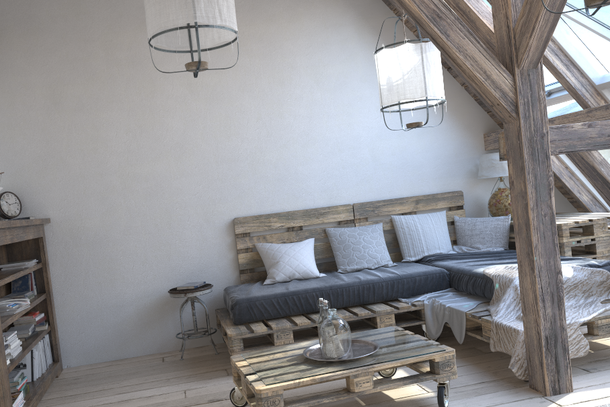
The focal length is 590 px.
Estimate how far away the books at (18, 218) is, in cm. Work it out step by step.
Edges: (6, 219), (34, 217)
Physical size ≈ 21.1 cm
Apparent size = sqrt((34 - 6)^2 + (219 - 217)^2) = 28 px
Depth = focal length * physical size / apparent size = 590 * 21.1 / 28 = 444.6 cm
